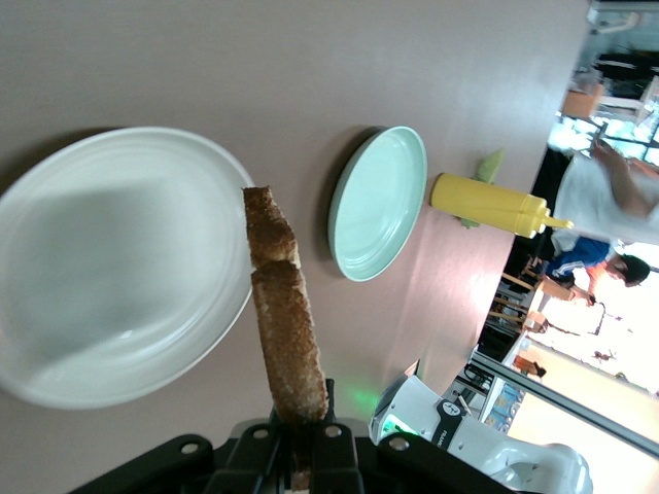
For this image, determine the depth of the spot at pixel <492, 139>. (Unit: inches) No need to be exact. 33
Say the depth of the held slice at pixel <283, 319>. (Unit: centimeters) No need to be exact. 12
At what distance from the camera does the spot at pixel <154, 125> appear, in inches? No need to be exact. 11
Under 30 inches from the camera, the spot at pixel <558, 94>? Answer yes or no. No.
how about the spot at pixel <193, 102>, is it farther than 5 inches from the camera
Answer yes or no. Yes.
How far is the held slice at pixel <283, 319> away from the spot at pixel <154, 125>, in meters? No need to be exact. 0.21
